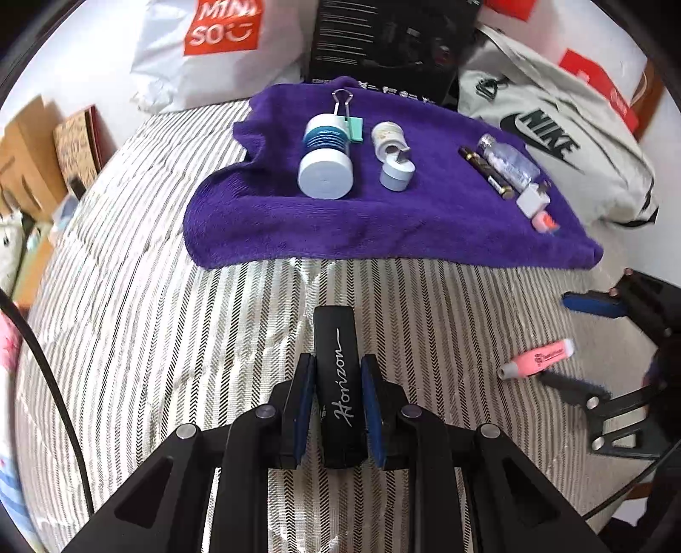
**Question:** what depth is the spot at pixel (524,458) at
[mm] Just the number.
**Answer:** 48

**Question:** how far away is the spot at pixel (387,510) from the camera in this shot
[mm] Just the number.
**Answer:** 95

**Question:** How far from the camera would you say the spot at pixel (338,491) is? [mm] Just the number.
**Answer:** 98

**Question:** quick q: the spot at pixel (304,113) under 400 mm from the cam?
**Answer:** yep

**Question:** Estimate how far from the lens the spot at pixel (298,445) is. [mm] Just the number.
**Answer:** 69

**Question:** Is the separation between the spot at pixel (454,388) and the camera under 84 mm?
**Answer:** nope

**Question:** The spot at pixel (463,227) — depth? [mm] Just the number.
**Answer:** 141

